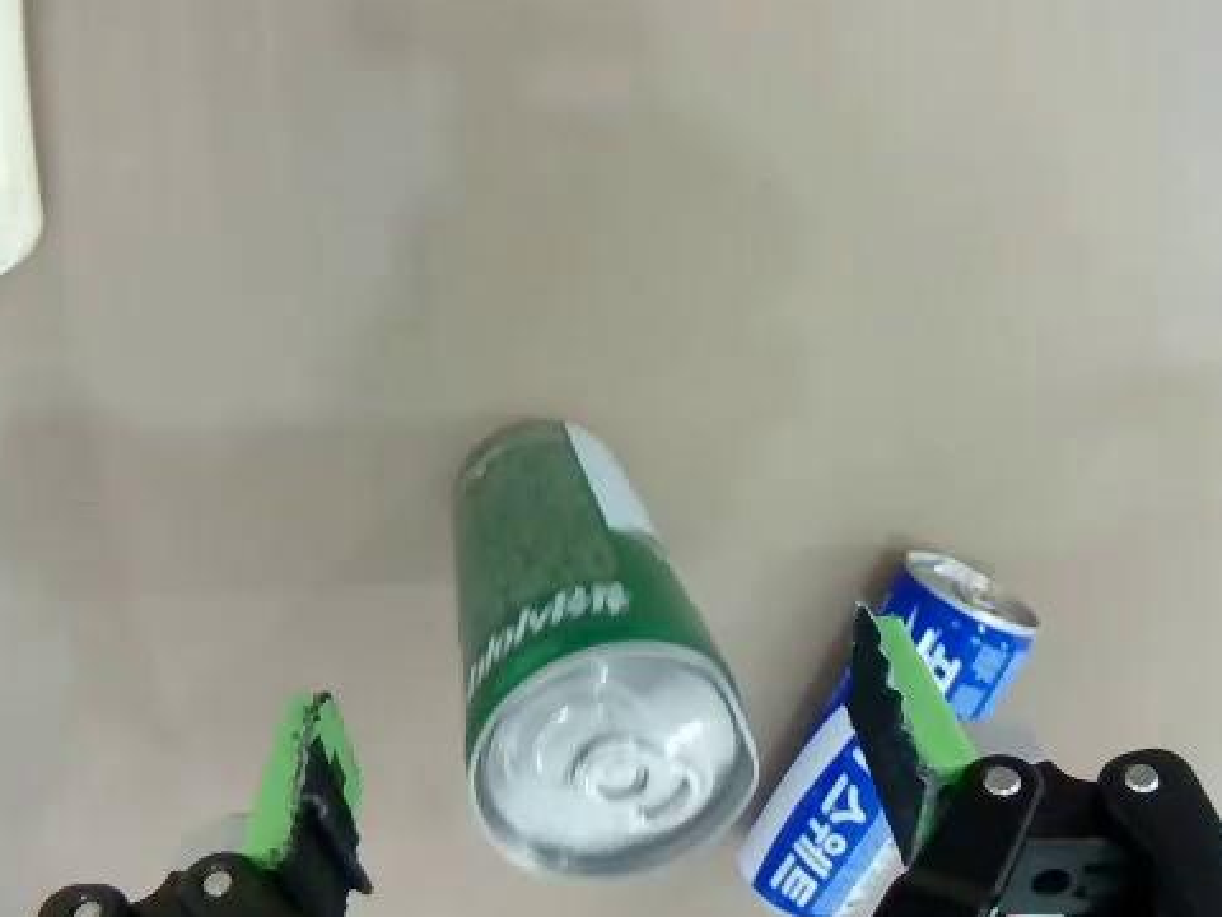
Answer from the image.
**Please tell me whether the green can at (586, 666) or the blue can at (821, 821) is farther from the camera.**
The blue can.

**For a two-finger grasp, how wide is the green can at (586, 666) in m?**
Roughly 0.04 m.

